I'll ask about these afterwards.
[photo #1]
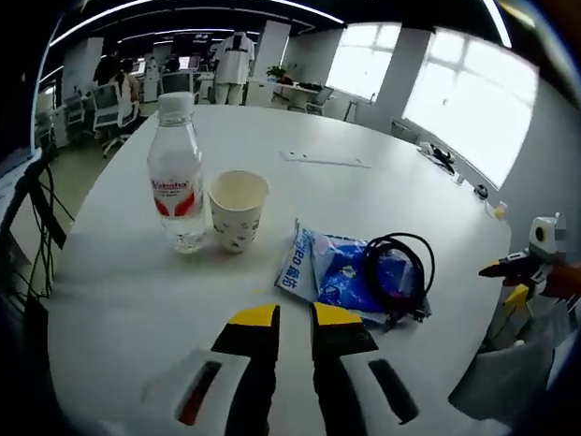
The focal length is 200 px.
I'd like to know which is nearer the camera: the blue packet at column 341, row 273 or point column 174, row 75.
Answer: the blue packet at column 341, row 273
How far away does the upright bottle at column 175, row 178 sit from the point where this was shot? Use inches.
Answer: 5.7 inches
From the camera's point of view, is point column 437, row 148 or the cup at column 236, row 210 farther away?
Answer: point column 437, row 148
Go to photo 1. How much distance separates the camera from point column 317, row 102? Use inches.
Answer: 112.9 inches
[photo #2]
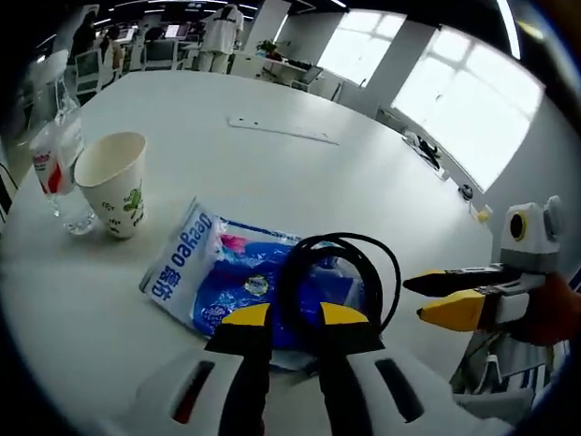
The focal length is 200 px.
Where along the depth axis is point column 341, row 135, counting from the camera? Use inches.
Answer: 22.0 inches
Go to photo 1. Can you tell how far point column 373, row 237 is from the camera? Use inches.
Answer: 12.7 inches
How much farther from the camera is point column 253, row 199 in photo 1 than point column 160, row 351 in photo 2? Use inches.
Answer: 5.3 inches
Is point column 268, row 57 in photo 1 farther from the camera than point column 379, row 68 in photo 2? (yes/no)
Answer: yes
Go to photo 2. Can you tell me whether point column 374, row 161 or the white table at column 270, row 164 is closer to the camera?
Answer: the white table at column 270, row 164
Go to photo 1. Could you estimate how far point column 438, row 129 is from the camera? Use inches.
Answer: 74.2 inches
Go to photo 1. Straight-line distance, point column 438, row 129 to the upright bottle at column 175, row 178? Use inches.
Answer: 115.4 inches
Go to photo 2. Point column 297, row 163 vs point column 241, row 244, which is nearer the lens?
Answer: point column 241, row 244
